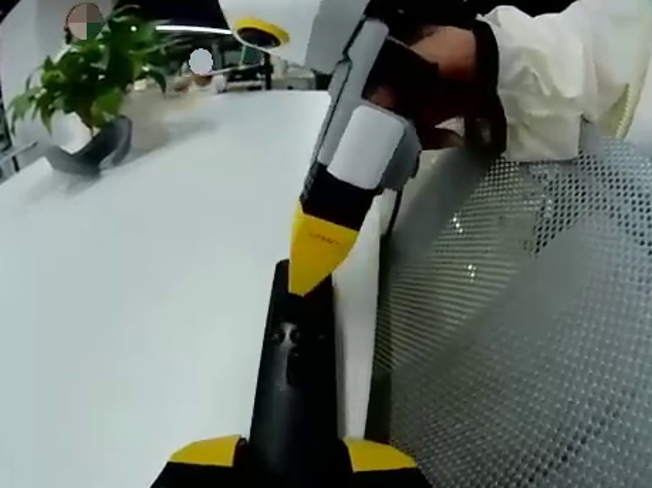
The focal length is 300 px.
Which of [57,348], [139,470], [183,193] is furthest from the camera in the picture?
[183,193]

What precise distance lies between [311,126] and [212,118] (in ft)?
0.991

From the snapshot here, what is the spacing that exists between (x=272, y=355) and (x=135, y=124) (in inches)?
22.07

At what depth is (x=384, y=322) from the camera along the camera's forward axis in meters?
0.193

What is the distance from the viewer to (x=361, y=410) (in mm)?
127

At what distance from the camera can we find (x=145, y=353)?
0.465 feet

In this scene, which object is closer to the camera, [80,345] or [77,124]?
[80,345]

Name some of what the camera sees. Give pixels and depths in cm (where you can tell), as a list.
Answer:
- black remote control (294, 399): 11.6 cm
- white table (81, 349): 13.6 cm
- potted plant (93, 87): 37.0 cm
- white sleeve (557, 65)

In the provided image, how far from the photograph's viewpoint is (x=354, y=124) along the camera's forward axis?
99mm

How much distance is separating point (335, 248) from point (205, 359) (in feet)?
0.305

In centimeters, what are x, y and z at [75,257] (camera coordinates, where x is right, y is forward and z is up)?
(-23.6, 21.3, -0.3)

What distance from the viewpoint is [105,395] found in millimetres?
115

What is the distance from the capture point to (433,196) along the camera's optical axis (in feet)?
0.688

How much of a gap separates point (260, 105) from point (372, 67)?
2.866ft

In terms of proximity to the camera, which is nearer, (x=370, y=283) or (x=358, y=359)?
(x=358, y=359)

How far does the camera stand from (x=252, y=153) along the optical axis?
426mm

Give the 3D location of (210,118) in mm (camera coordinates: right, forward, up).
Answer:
(-289, 701, 340)

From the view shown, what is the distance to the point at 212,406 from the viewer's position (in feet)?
0.401
